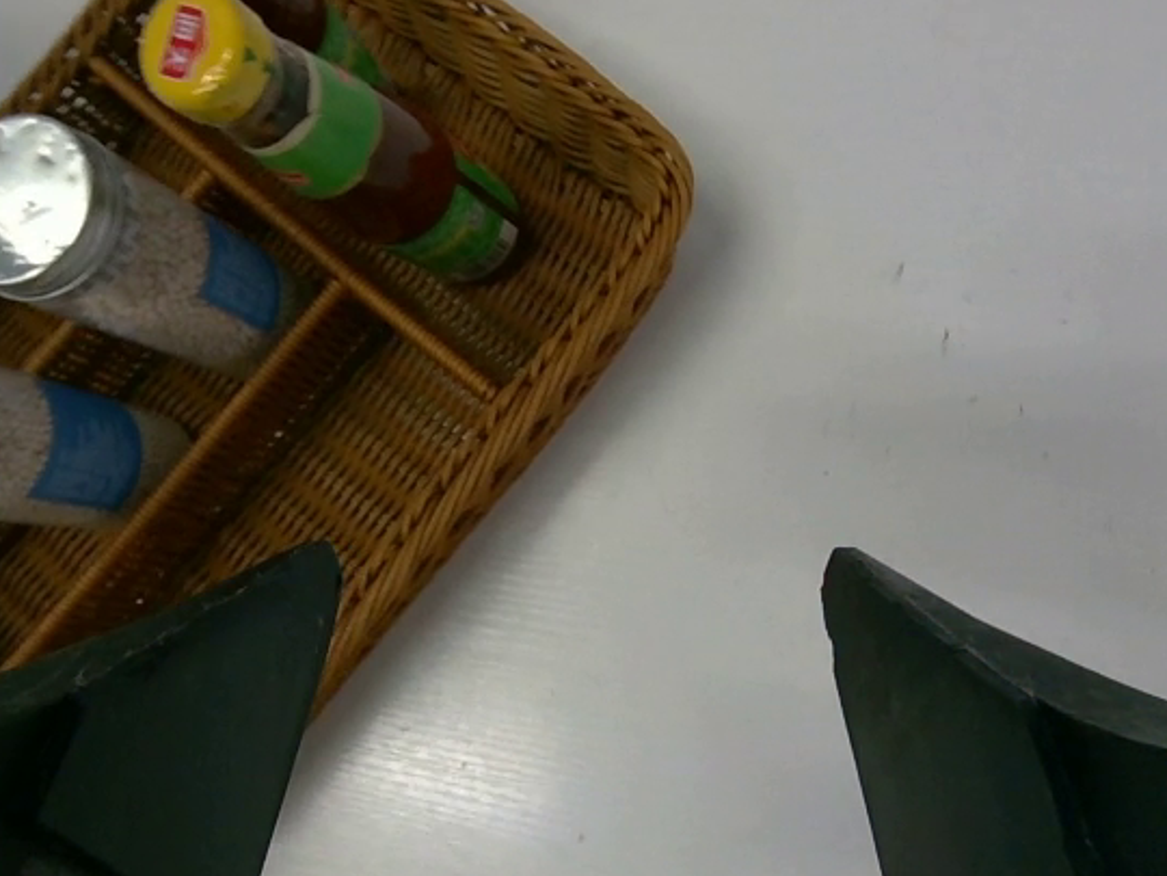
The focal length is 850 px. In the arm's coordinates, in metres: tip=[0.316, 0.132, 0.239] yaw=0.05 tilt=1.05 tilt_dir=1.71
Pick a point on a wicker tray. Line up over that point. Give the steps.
Wicker tray: pixel (413, 392)
Going straight down, the gripper lands at: (686, 589)
Error right in the picture: about -0.124 m
Error up in the picture: about 0.091 m
Picture right, in the arm's axes = (cos(yaw), sin(yaw)) = (cos(0.05), sin(0.05)) = (0.999, 0.050)
Picture up, in the arm's axes = (-sin(yaw), cos(yaw)) = (-0.050, 0.999)
Move = error right * picture right + error up * picture up = -0.124 * (0.999, 0.050) + 0.091 * (-0.050, 0.999) = (-0.128, 0.085) m
Goal = tip + move = (0.316, 0.132) + (-0.128, 0.085) = (0.188, 0.217) m
Distance to move = sqrt((-0.128)^2 + 0.085^2) = 0.154 m
Lined up before moving (within 0.02 m)? 0.154 >= 0.02, so no
